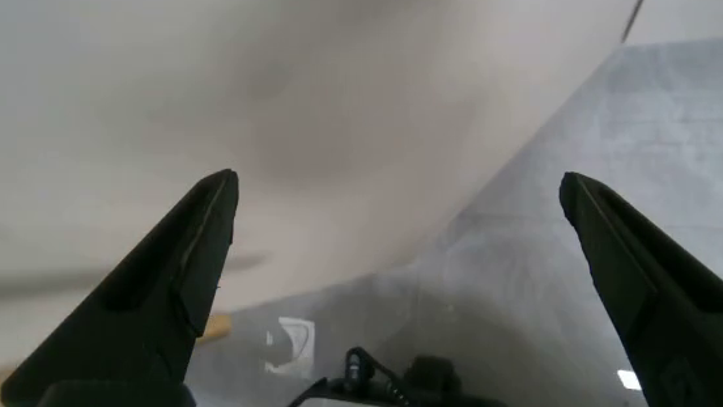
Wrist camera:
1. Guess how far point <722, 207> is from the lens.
Around 0.573 m.
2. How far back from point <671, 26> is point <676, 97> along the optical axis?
Around 0.144 m.
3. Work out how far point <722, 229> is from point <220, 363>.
Around 0.916 m.
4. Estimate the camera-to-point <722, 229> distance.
Around 0.572 m.
